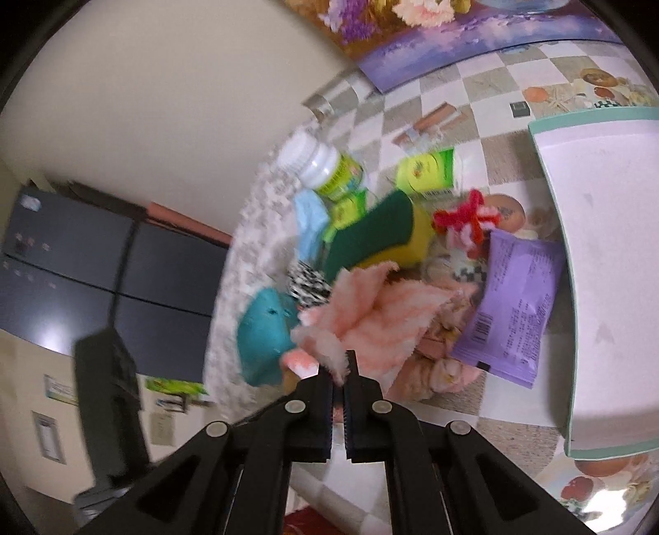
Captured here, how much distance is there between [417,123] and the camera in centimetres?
25.4

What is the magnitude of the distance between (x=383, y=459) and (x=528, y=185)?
0.214 metres

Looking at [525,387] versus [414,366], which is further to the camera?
[414,366]

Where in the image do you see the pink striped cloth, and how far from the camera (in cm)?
(371, 317), 15.9 cm

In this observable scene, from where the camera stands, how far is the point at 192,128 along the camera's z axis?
582mm

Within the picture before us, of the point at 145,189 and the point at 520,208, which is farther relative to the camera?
the point at 145,189

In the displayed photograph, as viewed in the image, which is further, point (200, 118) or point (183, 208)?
point (183, 208)

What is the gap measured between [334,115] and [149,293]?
1.277 meters

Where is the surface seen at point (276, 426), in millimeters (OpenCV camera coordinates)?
(-17, 40, 66)

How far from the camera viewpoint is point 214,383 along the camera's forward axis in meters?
0.534

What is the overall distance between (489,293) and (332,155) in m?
0.211

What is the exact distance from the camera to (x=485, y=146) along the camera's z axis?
7.11 inches

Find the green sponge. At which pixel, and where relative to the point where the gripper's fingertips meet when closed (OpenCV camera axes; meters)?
(371, 235), offset (0.030, -0.082, 0.075)

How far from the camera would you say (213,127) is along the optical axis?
0.586 meters

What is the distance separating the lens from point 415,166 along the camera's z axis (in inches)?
8.35

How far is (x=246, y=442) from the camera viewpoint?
0.063m

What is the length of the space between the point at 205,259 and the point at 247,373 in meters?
1.372

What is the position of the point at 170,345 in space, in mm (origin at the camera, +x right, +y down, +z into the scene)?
(-908, 309, 1171)

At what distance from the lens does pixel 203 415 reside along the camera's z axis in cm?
181.2
